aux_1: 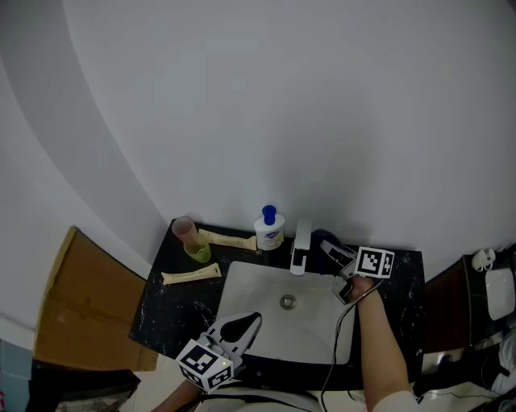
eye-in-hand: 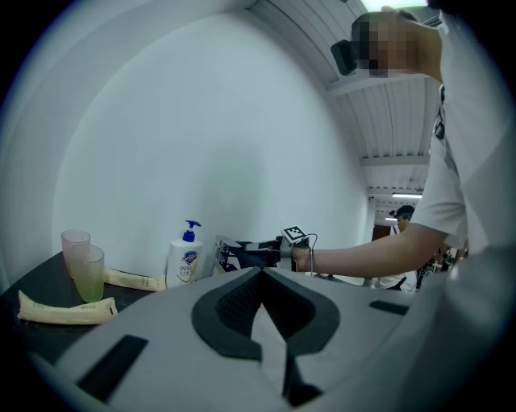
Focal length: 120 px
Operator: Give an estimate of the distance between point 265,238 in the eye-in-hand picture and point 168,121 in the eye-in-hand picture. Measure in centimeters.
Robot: roughly 57.1 centimeters
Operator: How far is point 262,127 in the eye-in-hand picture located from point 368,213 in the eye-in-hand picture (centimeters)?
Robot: roughly 408.6 centimeters
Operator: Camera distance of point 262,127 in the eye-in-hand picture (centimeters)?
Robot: roughly 49.5 centimeters
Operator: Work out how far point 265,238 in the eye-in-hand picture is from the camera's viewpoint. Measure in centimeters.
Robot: roughly 53.4 centimeters
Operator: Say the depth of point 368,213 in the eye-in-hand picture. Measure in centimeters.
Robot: roughly 289.4 centimeters
